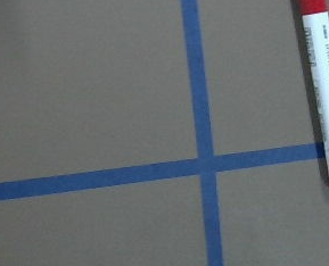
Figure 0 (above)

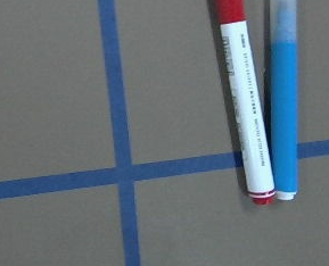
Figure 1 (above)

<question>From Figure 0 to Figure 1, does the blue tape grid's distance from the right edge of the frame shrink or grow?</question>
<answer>grow</answer>
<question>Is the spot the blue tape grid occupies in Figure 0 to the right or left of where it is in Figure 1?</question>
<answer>right</answer>
